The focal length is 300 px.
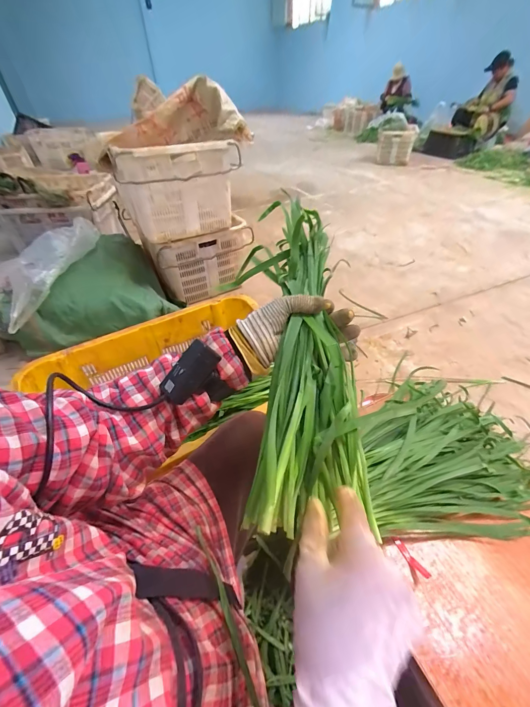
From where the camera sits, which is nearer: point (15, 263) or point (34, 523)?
point (34, 523)

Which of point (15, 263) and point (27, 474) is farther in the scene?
point (15, 263)

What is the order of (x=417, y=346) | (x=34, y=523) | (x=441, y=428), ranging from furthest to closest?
(x=417, y=346) → (x=441, y=428) → (x=34, y=523)

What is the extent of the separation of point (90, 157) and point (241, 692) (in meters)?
1.813

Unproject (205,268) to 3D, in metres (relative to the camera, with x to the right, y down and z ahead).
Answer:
(-0.314, -0.451, 1.582)

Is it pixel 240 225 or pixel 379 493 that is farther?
pixel 240 225

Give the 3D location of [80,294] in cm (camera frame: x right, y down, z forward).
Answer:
(-80.3, -25.6, 129.9)

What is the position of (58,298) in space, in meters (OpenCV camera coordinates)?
(-0.907, -0.243, 1.309)

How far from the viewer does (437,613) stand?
449 millimetres

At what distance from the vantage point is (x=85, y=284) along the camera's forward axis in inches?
50.75

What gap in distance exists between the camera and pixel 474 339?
4.372ft

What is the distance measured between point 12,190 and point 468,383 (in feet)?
9.430

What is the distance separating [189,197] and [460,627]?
1.586 m

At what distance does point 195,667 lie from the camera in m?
0.256

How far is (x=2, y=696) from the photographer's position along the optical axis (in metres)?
0.116

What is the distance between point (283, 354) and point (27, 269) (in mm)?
1539

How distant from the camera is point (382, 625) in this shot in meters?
0.180

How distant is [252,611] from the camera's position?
0.632 meters

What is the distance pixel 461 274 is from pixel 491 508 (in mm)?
1609

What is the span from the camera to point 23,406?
0.841 feet

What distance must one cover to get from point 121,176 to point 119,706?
1413 millimetres

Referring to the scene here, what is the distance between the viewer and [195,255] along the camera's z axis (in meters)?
1.491

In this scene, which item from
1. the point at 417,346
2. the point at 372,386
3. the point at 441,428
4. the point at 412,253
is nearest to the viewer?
the point at 441,428
